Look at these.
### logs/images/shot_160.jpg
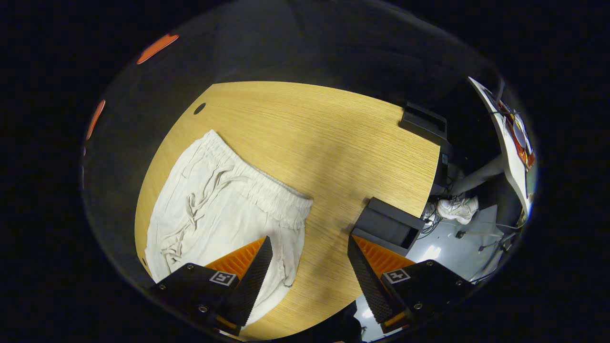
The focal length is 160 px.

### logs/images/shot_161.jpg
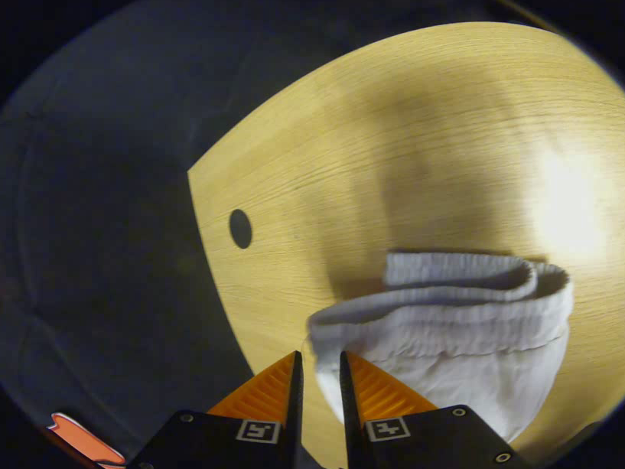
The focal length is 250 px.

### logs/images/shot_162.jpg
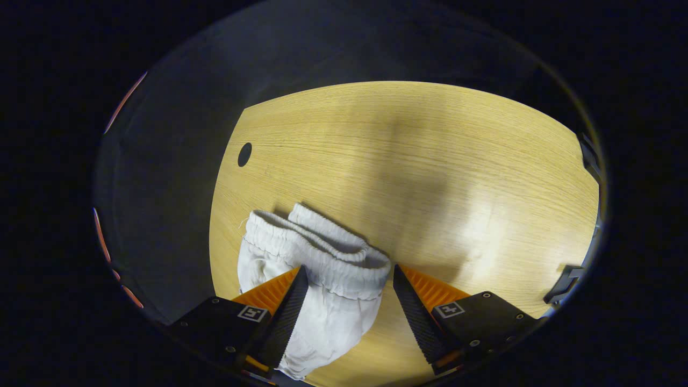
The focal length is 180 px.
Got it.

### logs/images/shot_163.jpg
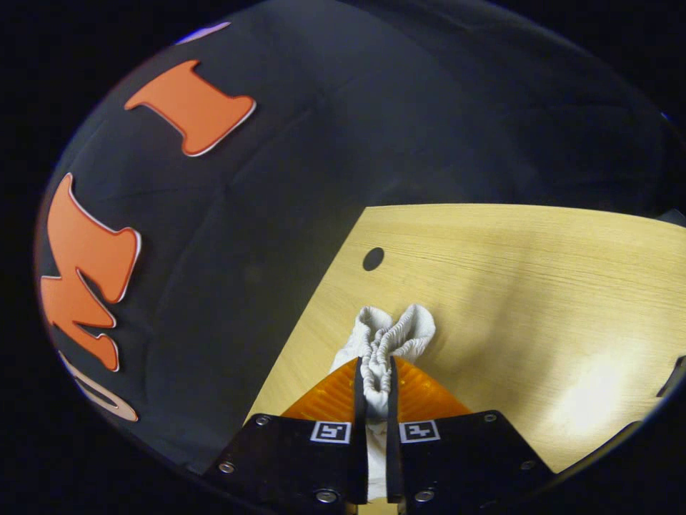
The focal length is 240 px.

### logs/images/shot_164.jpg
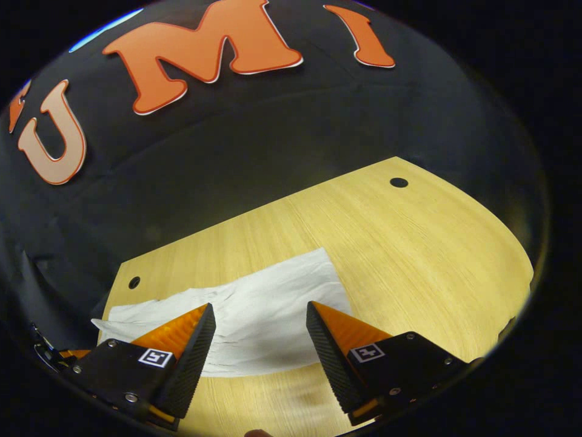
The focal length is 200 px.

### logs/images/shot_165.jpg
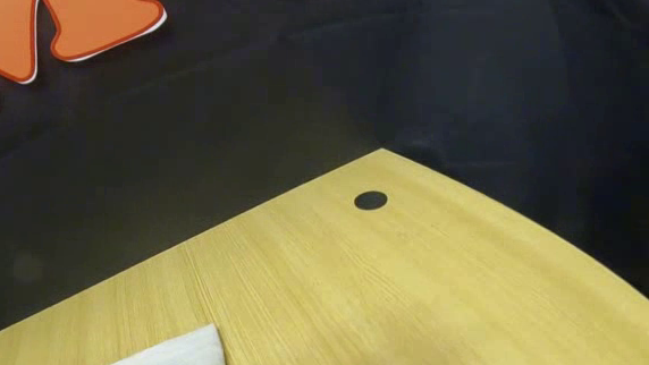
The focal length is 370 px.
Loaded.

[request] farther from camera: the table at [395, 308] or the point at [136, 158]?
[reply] The point at [136, 158].
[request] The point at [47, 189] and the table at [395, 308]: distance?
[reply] Roughly 511 mm.
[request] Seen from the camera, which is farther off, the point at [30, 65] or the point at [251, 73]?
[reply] The point at [251, 73].
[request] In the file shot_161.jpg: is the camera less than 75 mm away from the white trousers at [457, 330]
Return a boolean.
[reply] False
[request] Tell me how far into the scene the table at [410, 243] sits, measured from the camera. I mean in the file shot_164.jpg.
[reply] Roughly 346 mm.
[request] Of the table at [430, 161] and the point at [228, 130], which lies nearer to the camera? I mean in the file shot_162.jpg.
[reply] The table at [430, 161].
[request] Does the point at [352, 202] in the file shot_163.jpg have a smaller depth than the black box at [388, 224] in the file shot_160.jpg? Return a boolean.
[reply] False
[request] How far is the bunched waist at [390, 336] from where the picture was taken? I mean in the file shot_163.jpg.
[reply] Roughly 157 mm.
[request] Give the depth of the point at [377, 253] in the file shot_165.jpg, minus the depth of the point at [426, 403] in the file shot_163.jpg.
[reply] 411 mm.
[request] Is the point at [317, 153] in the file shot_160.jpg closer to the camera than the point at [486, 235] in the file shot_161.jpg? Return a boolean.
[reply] False
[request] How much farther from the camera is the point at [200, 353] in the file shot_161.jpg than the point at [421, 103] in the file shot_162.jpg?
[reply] 215 mm.
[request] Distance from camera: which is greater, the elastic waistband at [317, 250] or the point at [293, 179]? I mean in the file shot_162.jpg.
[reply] The point at [293, 179].
